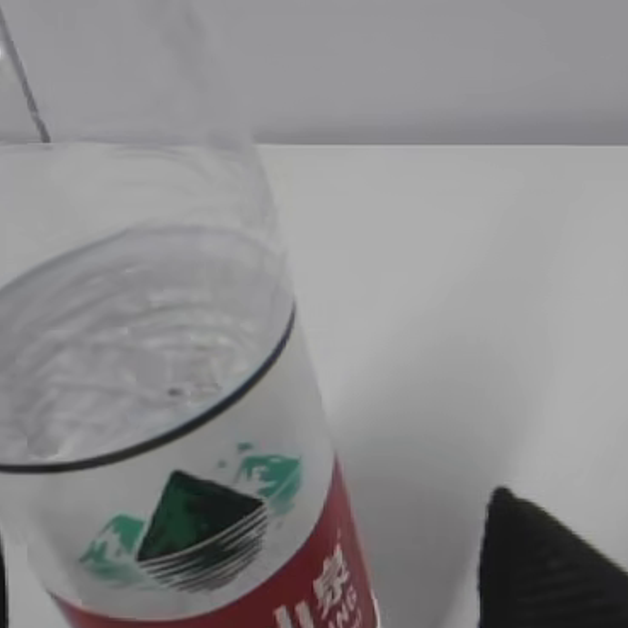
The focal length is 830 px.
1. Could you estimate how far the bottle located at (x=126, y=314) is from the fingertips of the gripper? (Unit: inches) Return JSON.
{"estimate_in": 1.5}
